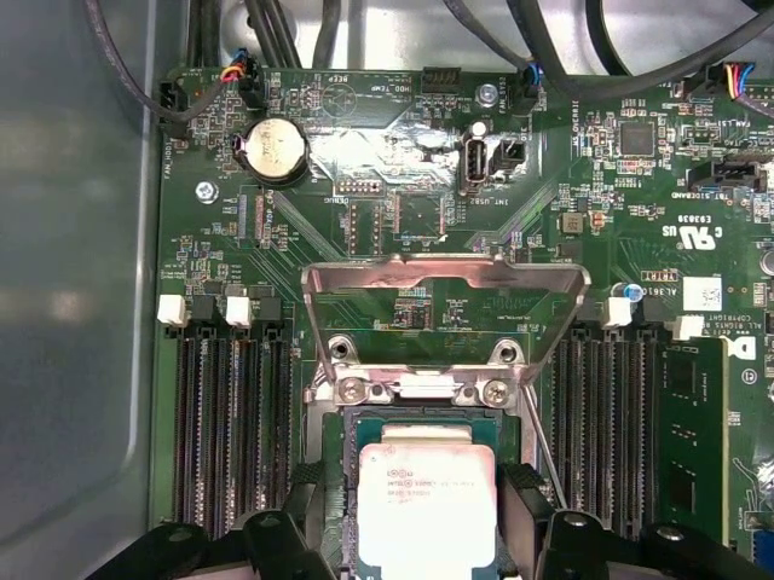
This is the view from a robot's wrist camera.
Ignore everything else; how wide is the chip seen at (x=637, y=135)? -> 0.011 m.
